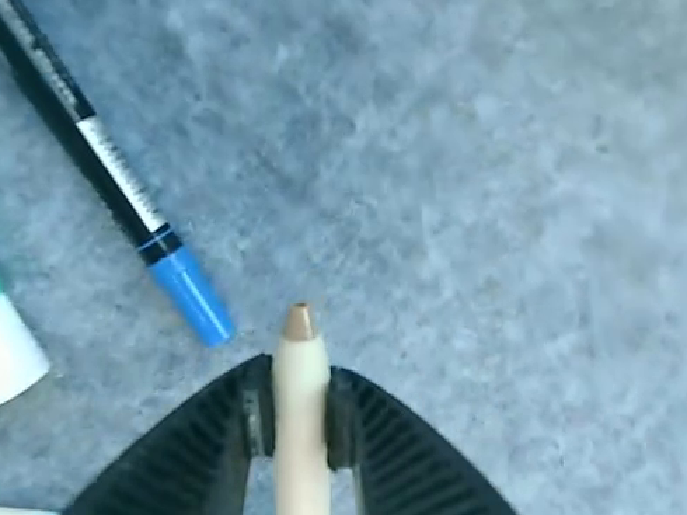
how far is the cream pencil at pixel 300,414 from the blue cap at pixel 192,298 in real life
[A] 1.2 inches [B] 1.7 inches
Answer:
B
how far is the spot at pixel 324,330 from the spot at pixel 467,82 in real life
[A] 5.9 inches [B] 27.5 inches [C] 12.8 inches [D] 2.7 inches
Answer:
D
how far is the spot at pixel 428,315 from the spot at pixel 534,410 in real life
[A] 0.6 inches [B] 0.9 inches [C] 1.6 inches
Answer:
C
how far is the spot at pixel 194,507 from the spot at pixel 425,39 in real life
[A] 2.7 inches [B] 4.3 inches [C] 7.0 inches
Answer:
B
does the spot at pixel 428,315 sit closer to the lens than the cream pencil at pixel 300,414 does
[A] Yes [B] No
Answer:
B
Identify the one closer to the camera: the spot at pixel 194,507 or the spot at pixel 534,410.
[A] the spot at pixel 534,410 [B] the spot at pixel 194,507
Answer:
B
